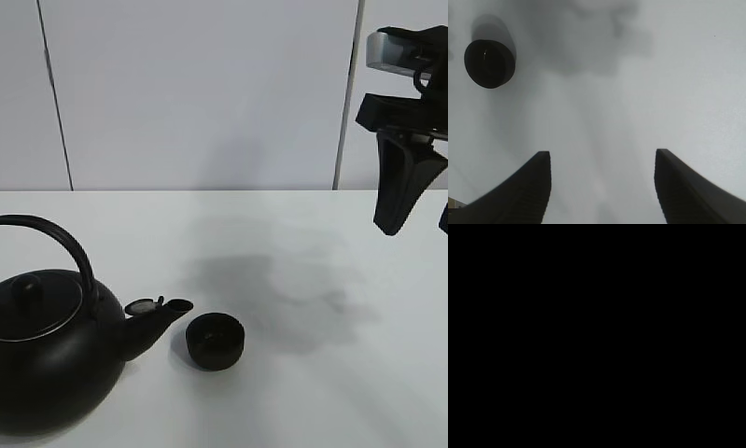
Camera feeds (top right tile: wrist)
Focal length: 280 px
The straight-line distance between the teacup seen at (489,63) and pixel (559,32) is 81 mm.
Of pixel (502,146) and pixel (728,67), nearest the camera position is pixel (728,67).
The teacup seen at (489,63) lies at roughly 296 mm from the camera.
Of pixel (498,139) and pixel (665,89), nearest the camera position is pixel (665,89).
